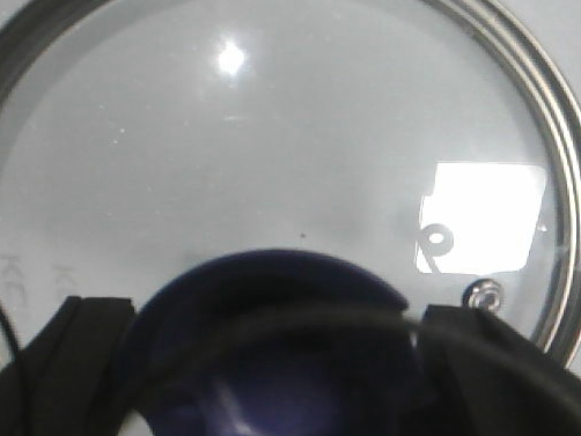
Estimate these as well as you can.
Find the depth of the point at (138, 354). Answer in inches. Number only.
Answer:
3.7
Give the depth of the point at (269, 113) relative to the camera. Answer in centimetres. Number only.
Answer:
14.0
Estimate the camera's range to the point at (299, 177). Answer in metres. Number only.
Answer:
0.146
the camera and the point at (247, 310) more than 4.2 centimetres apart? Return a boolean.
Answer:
True
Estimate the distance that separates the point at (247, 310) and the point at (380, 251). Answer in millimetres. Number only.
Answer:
67
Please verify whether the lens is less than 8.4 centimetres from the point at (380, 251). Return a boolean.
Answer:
False
